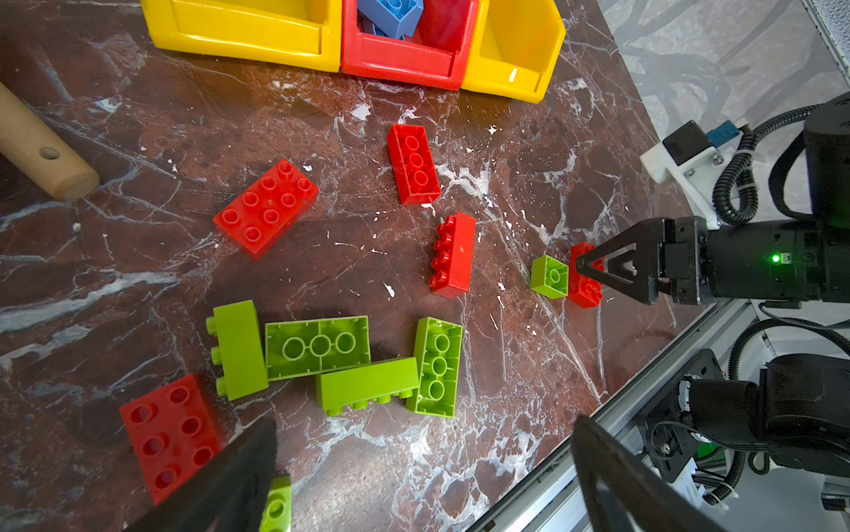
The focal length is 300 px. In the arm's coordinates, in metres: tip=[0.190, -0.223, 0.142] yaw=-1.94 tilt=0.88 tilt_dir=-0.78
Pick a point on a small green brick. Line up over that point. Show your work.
Small green brick: at (438, 335)
Going straight down, the gripper lands at: (346, 406)
Offset right in the image: about 0.069 m
Offset up in the image: about 0.043 m
Image right, in the arm's axes = (cos(yaw), sin(yaw)) = (cos(-1.94), sin(-1.94)) = (-0.361, -0.933)
Image up, in the arm's axes = (-sin(yaw), cos(yaw)) = (0.933, -0.361)
Move = offset right * image right + offset up * image up = 0.069 * (-0.361, -0.933) + 0.043 * (0.933, -0.361) = (0.015, -0.080) m
New position = tip + move = (0.190, -0.223) + (0.015, -0.080) = (0.205, -0.303) m
Distance to move = sqrt(0.015^2 + (-0.080)^2) = 0.081 m
Lined up before moving (within 0.02 m)? 0.081 >= 0.02, so no
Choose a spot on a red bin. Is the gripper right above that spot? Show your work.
Red bin: at (426, 60)
Going straight down, the gripper lands at: (346, 406)
Offset right in the image: about 0.048 m
Offset up in the image: about 0.272 m
Image right, in the arm's axes = (cos(yaw), sin(yaw)) = (cos(-1.94), sin(-1.94)) = (-0.361, -0.933)
Image up, in the arm's axes = (-sin(yaw), cos(yaw)) = (0.933, -0.361)
Move = offset right * image right + offset up * image up = 0.048 * (-0.361, -0.933) + 0.272 * (0.933, -0.361) = (0.236, -0.143) m
New position = tip + move = (0.190, -0.223) + (0.236, -0.143) = (0.426, -0.366) m
Distance to move = sqrt(0.236^2 + (-0.143)^2) = 0.276 m
Lined up (within 0.02 m)? 0.276 >= 0.02, so no
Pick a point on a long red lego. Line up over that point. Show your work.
Long red lego: at (261, 215)
Going straight down, the gripper lands at: (346, 406)
Offset right in the image: about -0.064 m
Offset up in the image: about 0.112 m
Image right, in the arm's axes = (cos(yaw), sin(yaw)) = (cos(-1.94), sin(-1.94)) = (-0.361, -0.933)
Image up, in the arm's axes = (-sin(yaw), cos(yaw)) = (0.933, -0.361)
Move = offset right * image right + offset up * image up = -0.064 * (-0.361, -0.933) + 0.112 * (0.933, -0.361) = (0.128, 0.019) m
New position = tip + move = (0.190, -0.223) + (0.128, 0.019) = (0.318, -0.204) m
Distance to move = sqrt(0.128^2 + 0.019^2) = 0.129 m
Lined up before moving (within 0.02 m)? 0.129 >= 0.02, so no
